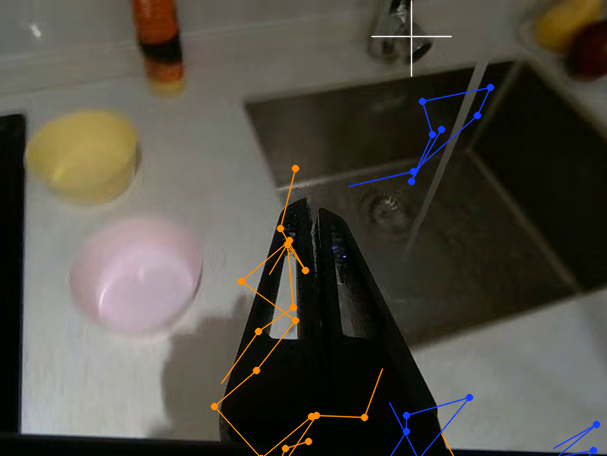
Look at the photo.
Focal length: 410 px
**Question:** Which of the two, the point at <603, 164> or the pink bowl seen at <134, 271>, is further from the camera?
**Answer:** The point at <603, 164>, by depth.

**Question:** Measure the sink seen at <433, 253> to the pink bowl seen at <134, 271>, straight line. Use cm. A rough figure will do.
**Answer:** Best guess: 52 cm.

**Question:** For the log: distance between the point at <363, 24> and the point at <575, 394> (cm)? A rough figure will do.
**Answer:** Best guess: 58 cm.

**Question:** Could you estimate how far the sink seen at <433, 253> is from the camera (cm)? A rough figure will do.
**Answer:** The sink seen at <433, 253> sits about 74 cm away.

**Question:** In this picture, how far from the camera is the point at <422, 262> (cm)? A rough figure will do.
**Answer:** I'd say 73 cm.

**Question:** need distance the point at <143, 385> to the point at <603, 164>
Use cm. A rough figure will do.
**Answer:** Roughly 70 cm in a straight line.

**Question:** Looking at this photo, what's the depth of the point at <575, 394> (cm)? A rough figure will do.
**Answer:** It's roughly 40 cm from the lens.

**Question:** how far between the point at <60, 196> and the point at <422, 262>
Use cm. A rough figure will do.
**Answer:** Estimated: 56 cm.

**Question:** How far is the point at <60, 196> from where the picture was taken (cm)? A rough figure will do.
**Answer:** The depth is 44 cm.

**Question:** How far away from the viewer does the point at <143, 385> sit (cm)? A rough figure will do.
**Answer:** I'd estimate 35 cm.

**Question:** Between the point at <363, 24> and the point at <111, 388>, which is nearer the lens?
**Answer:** It's the point at <111, 388>.

